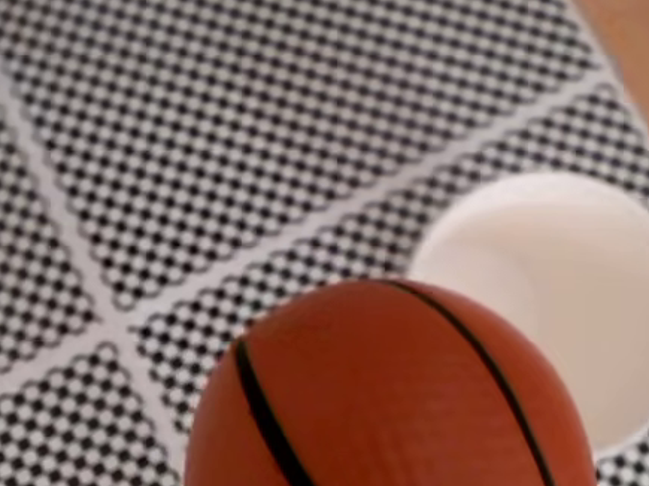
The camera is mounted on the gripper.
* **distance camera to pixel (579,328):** 23.9 centimetres.
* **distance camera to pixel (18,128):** 23.9 centimetres.
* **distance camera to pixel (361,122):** 24.6 centimetres.
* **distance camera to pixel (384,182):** 24.7 centimetres.
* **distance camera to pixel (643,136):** 25.2 centimetres.
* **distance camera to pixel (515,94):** 24.9 centimetres.
